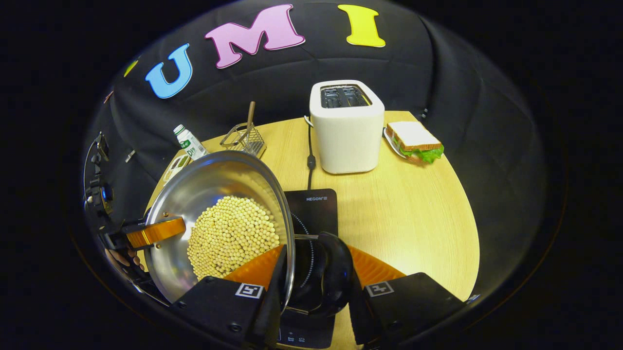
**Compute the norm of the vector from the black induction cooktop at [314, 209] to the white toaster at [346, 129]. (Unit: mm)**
151 millimetres

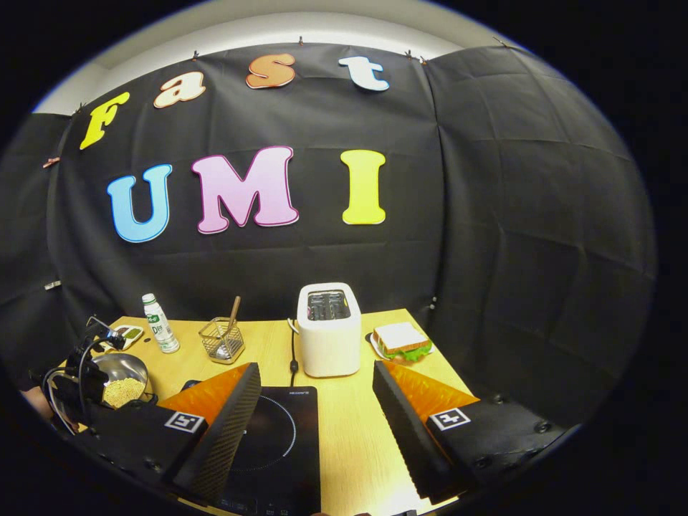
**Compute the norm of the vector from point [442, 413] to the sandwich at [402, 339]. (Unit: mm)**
454 millimetres

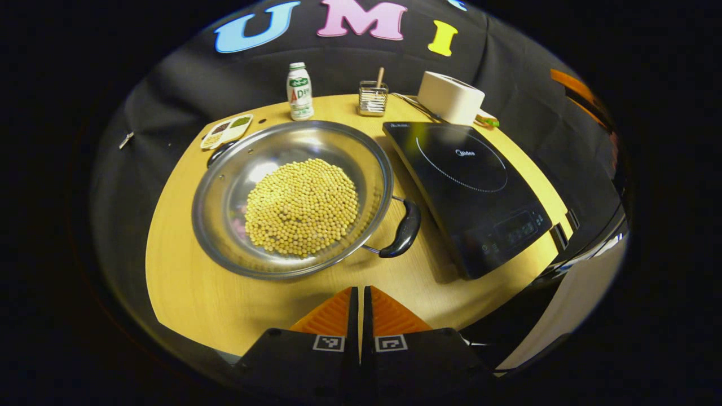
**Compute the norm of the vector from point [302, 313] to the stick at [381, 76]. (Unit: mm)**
649 millimetres

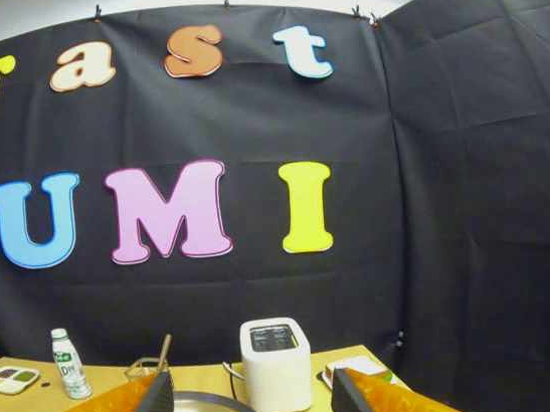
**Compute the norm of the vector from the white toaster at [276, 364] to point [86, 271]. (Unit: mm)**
681 millimetres

